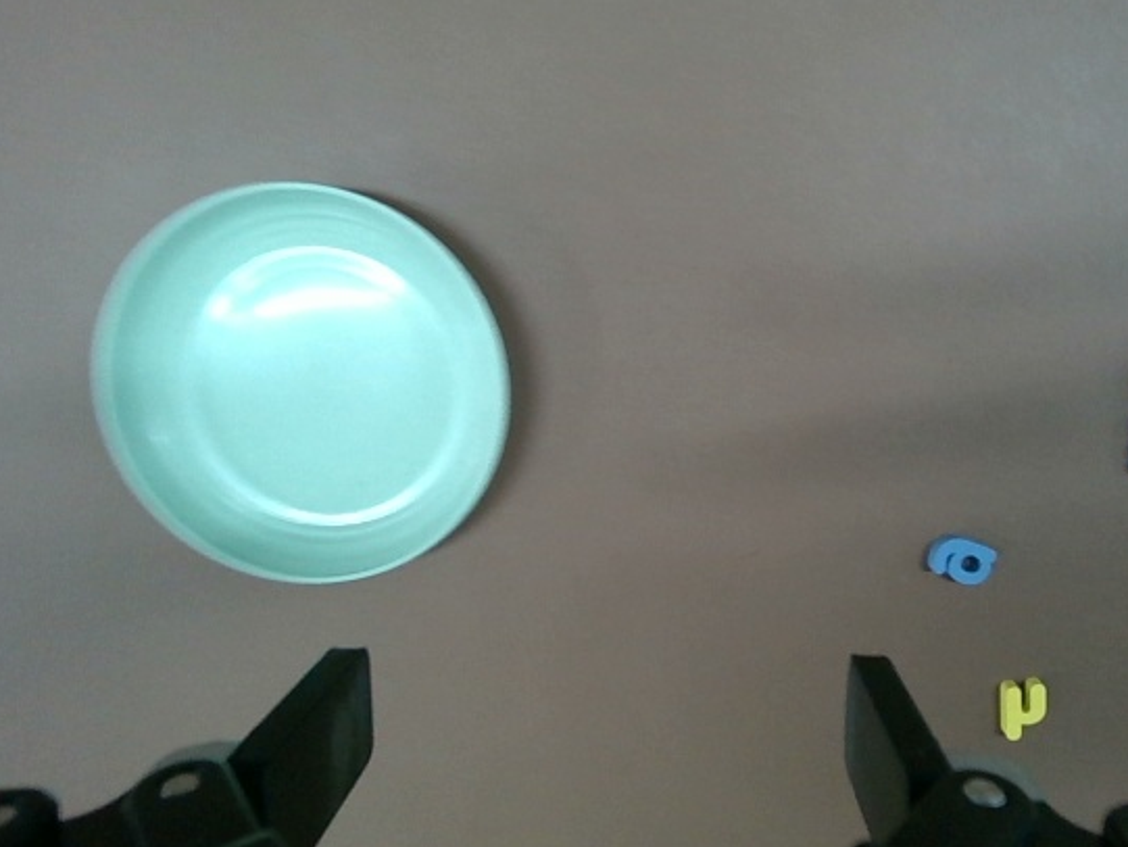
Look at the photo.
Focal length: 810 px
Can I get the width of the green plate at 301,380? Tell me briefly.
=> Edge to edge, the green plate at 301,380 spans 201 millimetres.
